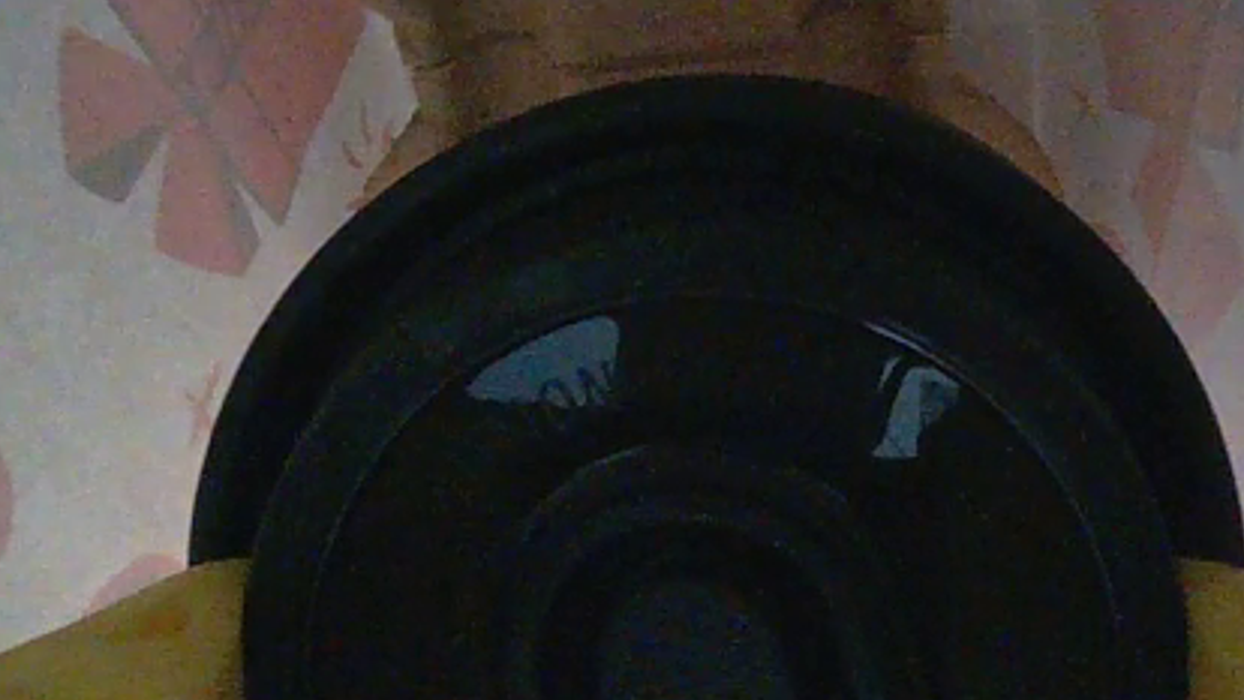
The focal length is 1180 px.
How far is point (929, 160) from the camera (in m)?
0.085
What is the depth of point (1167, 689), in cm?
8.1
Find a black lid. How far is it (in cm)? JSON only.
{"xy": [746, 467], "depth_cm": 7.5}
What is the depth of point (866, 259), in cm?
7.6
